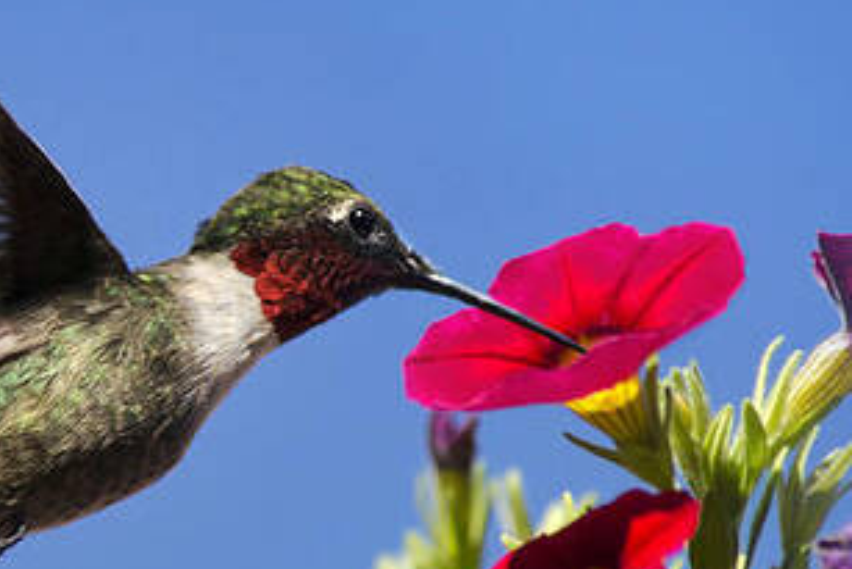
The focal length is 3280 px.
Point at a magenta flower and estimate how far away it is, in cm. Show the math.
Location: (581, 306)
Edges: (406, 389), (736, 248)
Apparent size = sqrt((736 - 406)**2 + (389 - 248)**2) = 359 px
Actual size ~ 2.8 cm
Distance = focal length * actual size / apparent size = 3280 * 2.8 / 359 = 25.6 cm
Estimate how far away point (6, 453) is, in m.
0.354
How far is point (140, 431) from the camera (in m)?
0.352
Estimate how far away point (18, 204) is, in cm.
36.6
